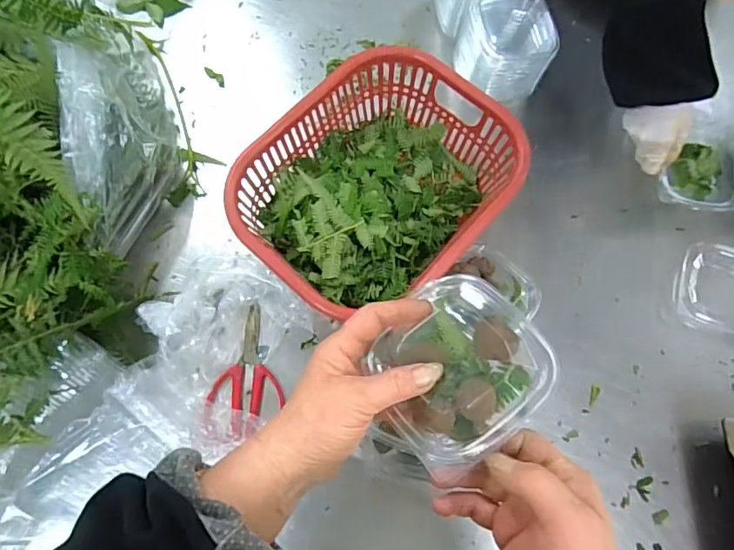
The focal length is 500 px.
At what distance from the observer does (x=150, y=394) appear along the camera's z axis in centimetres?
53.8

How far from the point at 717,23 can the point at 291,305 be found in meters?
0.880

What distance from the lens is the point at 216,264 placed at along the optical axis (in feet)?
2.193

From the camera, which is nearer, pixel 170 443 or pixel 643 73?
pixel 170 443

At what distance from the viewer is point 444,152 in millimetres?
740

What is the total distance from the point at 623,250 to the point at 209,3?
0.785 m

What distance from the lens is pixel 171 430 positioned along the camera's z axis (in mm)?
512

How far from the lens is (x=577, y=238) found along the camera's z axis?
0.713 metres

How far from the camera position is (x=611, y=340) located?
2.203 feet

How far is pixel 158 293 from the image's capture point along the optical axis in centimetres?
68.3

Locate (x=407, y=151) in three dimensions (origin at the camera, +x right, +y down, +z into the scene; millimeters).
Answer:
(60, -184, 745)

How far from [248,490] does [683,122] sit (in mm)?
646

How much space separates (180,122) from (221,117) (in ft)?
0.207

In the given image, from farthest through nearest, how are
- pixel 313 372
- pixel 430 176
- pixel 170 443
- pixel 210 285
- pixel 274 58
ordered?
pixel 274 58 > pixel 430 176 > pixel 210 285 > pixel 170 443 > pixel 313 372

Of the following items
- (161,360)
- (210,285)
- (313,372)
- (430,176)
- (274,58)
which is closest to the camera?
(313,372)

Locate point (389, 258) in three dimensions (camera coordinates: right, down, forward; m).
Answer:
(0.028, -0.022, 0.633)

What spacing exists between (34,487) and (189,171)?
1.477 feet

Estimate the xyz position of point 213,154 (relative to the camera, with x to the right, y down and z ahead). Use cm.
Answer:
(-23.7, -18.6, 76.9)

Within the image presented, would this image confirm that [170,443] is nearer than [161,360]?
Yes

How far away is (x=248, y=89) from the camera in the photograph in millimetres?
812

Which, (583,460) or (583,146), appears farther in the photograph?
(583,146)

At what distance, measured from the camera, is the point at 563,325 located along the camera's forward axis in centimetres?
67.5

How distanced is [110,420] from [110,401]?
2.0 centimetres
